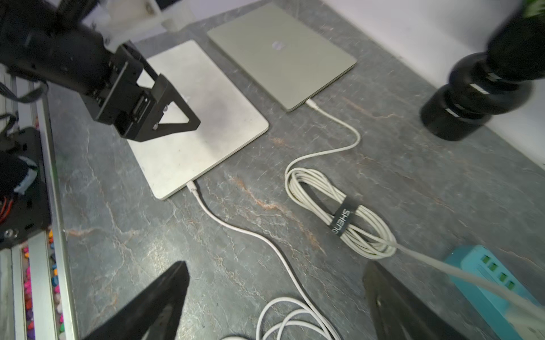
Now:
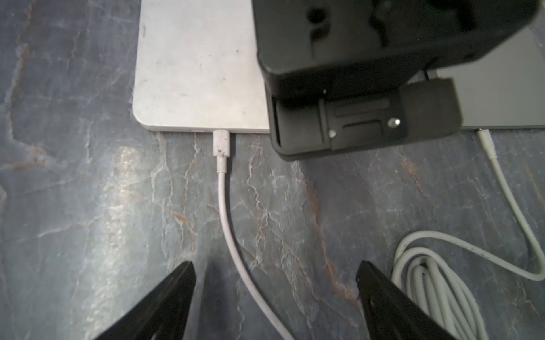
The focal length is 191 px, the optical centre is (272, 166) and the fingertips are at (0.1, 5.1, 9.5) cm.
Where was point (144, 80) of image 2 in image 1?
[153, 184]
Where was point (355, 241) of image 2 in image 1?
[265, 186]
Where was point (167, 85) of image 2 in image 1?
[161, 180]
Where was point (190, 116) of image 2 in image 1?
[175, 184]
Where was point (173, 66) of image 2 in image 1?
[160, 172]
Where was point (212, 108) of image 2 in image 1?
[181, 177]
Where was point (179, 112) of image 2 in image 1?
[170, 186]
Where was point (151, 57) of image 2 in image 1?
[150, 175]
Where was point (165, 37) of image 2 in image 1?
[151, 165]
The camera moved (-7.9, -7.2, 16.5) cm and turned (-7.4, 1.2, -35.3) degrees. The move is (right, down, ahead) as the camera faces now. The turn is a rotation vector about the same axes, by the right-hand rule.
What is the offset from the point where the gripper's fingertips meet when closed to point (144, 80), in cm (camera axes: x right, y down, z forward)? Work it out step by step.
Match in image 1: (153, 184)
Lens distortion: small, but non-square pixels can throw off triangulation
Depth by eye ~ 11.9 cm
Right of the camera ~ -8.0 cm
Down from the camera ~ -5.1 cm
Offset = (right, down, depth) - fingertips = (-8.0, -5.1, 11.9) - (0.1, 5.1, 9.5) = (-8.1, -10.2, 2.4) cm
Between the fingers? no
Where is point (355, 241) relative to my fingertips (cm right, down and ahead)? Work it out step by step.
Match in image 1: (265, 186)
Lens distortion: small
Corrected for the turn = (265, 186) rotated by (7.4, -1.2, 35.3) degrees = (258, 154)
Disparity in x = 258 - 355 = -97 px
Pixels from centre = 258 - 272 = -14 px
Depth = (focal length * move right - pixels from centre * move ahead) / disparity = (191 * (-7.9) - (-14) * 16.5) / (-97) = (-1508.9 - (-231)) / (-97) = -1277.9 / (-97) = 13.2 cm
Right of the camera ~ 5.8 cm
Down from the camera ~ 4.8 cm
Offset = (right, down, depth) - fingertips = (5.8, 4.8, 13.2) - (0.1, 5.1, 9.5) = (5.7, -0.3, 3.7) cm
Between the fingers? no
